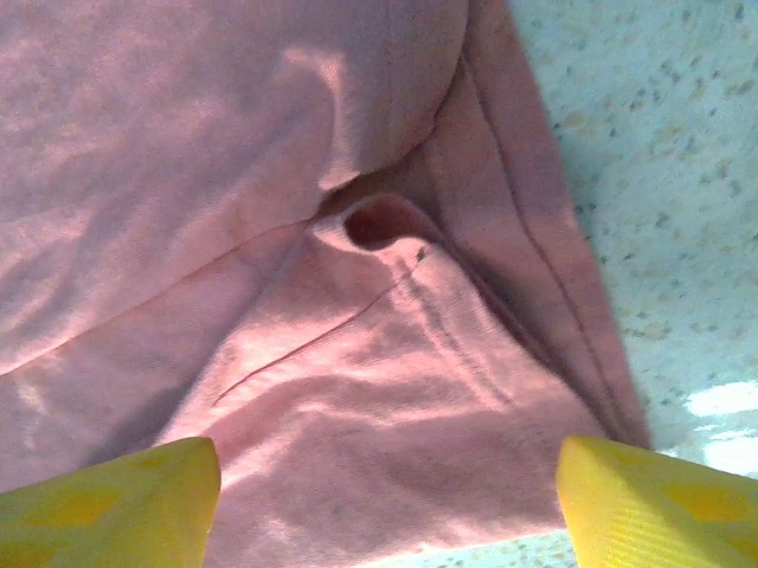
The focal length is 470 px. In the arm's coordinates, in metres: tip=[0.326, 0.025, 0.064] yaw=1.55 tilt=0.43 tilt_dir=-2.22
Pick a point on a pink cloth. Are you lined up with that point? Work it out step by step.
Pink cloth: at (290, 239)
Going straight down, the gripper lands at: (445, 372)
Offset right in the image ≈ -0.051 m
Offset up in the image ≈ 0.038 m
Image right, in the arm's axes = (cos(yaw), sin(yaw)) = (cos(1.55), sin(1.55)) = (0.021, 1.000)
Image up, in the arm's axes = (-sin(yaw), cos(yaw)) = (-1.000, 0.021)
Move = offset right × image right + offset up × image up = -0.051 × (0.021, 1.000) + 0.038 × (-1.000, 0.021) = (-0.039, -0.050) m
Target = tip + move = (0.326, 0.025) + (-0.039, -0.050) = (0.287, -0.025) m
Length of the move = √((-0.039)² + (-0.050)²) = 0.063 m
Lined up (within 0.02 m)? 0.063 ≥ 0.02, so no
